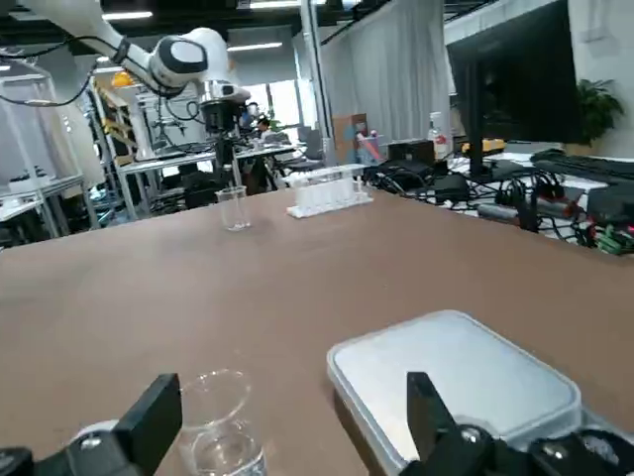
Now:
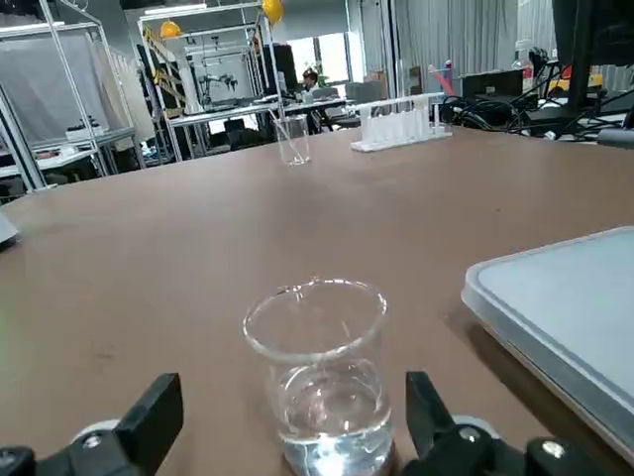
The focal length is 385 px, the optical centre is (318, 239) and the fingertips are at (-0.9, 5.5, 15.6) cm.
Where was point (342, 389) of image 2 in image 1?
[234, 441]
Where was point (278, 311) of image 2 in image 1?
[192, 394]
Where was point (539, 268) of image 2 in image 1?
[377, 349]
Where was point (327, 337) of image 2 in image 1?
[219, 410]
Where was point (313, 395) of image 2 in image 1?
[215, 448]
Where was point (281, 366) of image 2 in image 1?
[190, 433]
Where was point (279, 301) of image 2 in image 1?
[193, 387]
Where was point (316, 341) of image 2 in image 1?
[212, 414]
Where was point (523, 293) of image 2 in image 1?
[359, 370]
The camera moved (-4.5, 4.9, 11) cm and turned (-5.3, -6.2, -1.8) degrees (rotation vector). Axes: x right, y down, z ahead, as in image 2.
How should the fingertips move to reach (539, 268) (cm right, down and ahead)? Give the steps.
Same point in image 1: (377, 349)
Lens distortion: small
Corrected for the turn = (377, 349) rotated by (5.3, 6.2, 1.8) degrees = (416, 316)
Shift in x = 416 − 539 = -123 px
Pixels from centre = 416 − 318 = 98 px
Depth = (focal length × move right − pixels from centre × move ahead) ÷ shift = (385 × (-4.5) − 98 × 11) ÷ (-123) = (-1732.5 − 1078) ÷ (-123) = -2810.5 ÷ (-123) = 22.8 cm
Right of the camera = (x − centre x) × depth ÷ focal length = (539 − 318) × 22.8 ÷ 385 = 13.1 cm
Down from the camera = (y − centre y) × depth ÷ focal length = (268 − 239) × 22.8 ÷ 385 = 1.7 cm
Offset = (right, down, depth) − fingertips = (13.1, 1.7, 22.8) − (-0.9, 5.5, 15.6) = (14.0, -3.8, 7.2) cm
If I closed now, would that point be between the fingertips? no
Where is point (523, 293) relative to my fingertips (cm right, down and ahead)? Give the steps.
Same point in image 1: (359, 370)
Lens distortion: small
Corrected for the turn = (359, 370) rotated by (5.3, 6.2, 1.8) degrees = (397, 335)
Shift in x = 397 − 523 = -126 px
Pixels from centre = 397 − 318 = 79 px
Depth = (focal length × move right − pixels from centre × move ahead) ÷ shift = (385 × (-4.5) − 79 × 11) ÷ (-126) = (-1732.5 − 869) ÷ (-126) = -2601.5 ÷ (-126) = 20.6 cm
Right of the camera = (x − centre x) × depth ÷ focal length = (523 − 318) × 20.6 ÷ 385 = 11.0 cm
Down from the camera = (y − centre y) × depth ÷ focal length = (293 − 239) × 20.6 ÷ 385 = 2.9 cm
Offset = (right, down, depth) − fingertips = (11.0, 2.9, 20.6) − (-0.9, 5.5, 15.6) = (11.9, -2.6, 5.0) cm
If I closed now, would that point be between the fingertips? no
